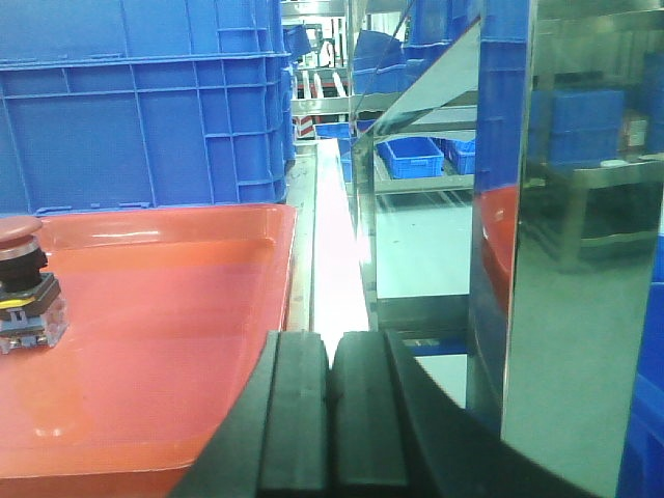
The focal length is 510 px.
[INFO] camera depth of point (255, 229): 47.9 cm
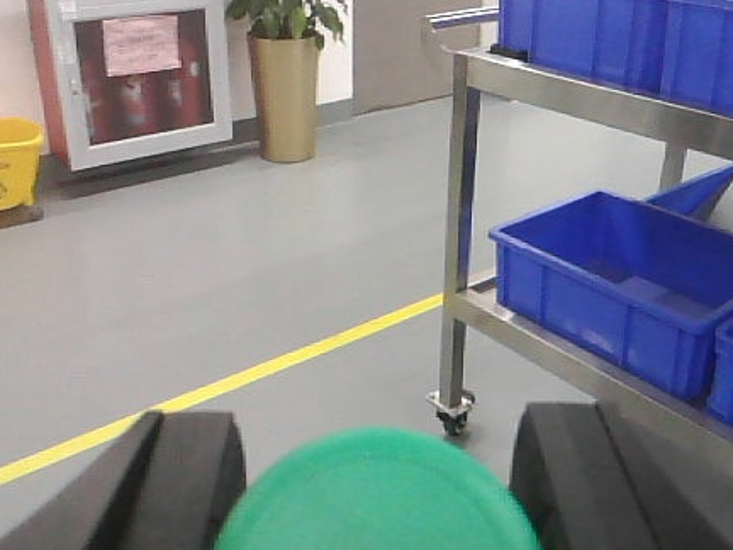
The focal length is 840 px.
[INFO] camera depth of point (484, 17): 154.5 cm
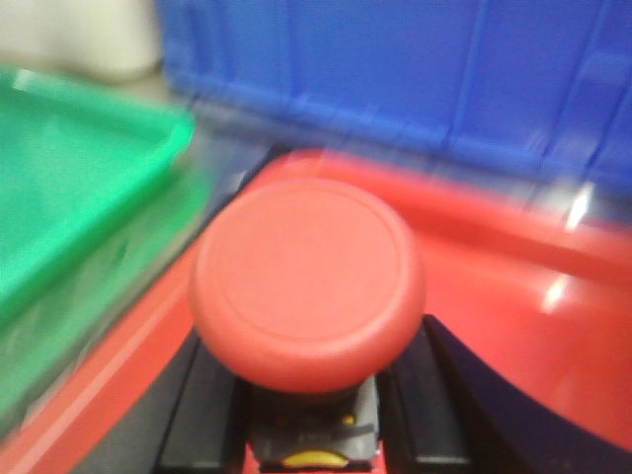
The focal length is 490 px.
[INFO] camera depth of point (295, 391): 7.0 cm
